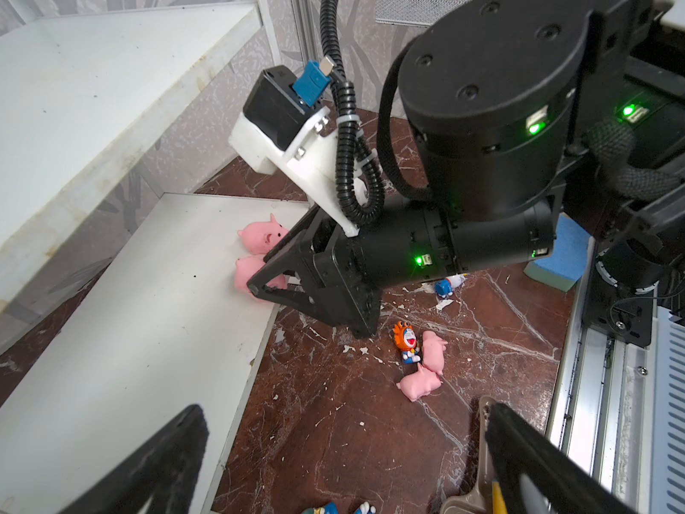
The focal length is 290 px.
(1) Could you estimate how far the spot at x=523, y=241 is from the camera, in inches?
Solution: 5.8 inches.
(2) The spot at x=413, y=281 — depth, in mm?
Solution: 180 millimetres.
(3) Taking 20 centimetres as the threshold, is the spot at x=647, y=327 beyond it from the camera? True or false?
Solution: True.
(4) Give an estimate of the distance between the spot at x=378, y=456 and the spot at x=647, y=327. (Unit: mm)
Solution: 367 millimetres.
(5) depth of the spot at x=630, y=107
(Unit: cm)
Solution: 12.8 centimetres.
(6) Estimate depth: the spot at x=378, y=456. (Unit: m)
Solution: 0.327 metres.
